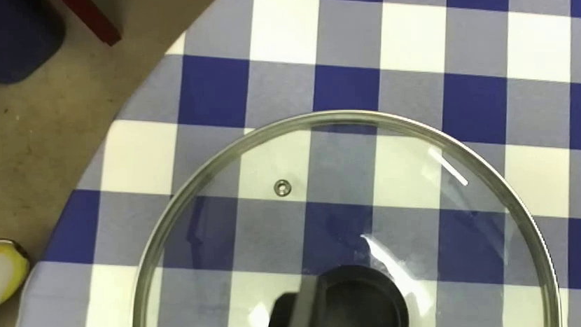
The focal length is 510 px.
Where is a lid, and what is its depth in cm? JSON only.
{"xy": [346, 188], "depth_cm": 30.9}
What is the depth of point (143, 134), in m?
0.31
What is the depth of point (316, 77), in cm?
31.6
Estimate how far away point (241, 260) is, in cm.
30.2
